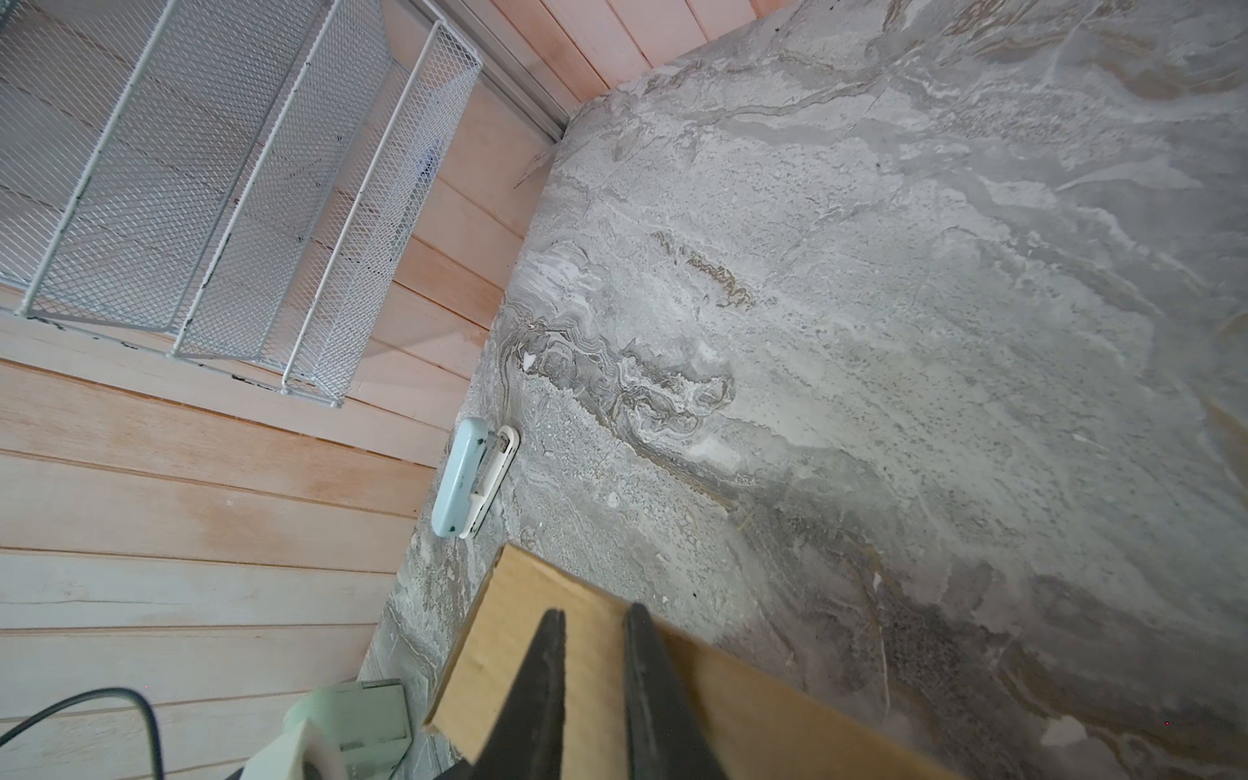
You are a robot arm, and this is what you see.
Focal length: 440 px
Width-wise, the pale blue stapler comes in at 5.1 cm.
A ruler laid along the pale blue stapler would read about 10.0 cm.
